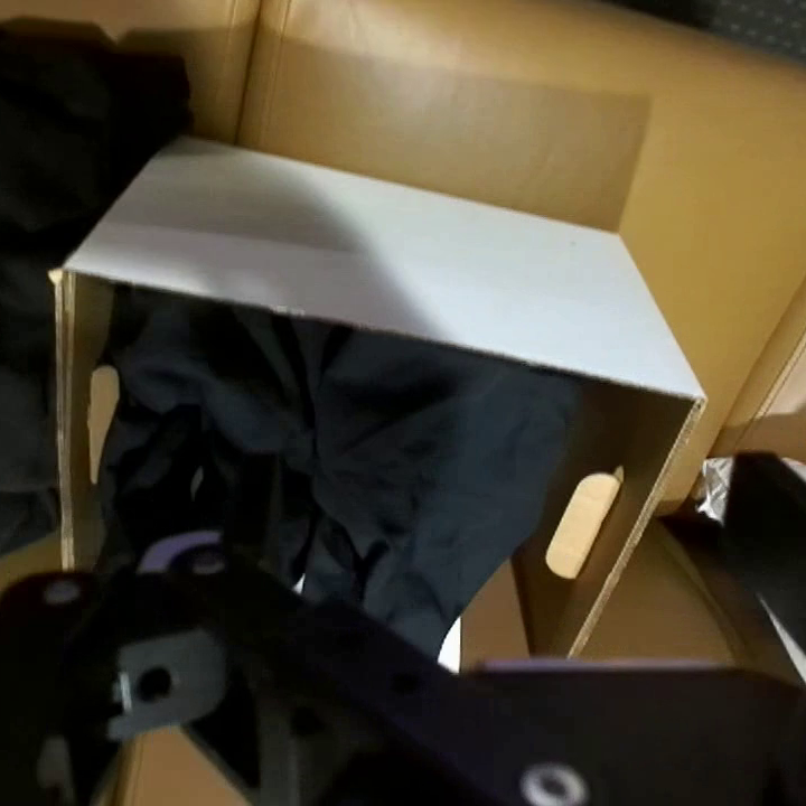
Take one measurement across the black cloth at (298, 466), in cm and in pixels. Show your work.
Physical span ≈ 32.9 cm
Endpoints: (113, 422), (538, 524)
Apparent span = √((538 − 113)² + (524 − 422)²) = 437 px
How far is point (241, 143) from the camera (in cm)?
73.4
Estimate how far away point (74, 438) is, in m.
0.55
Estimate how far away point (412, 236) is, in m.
0.63
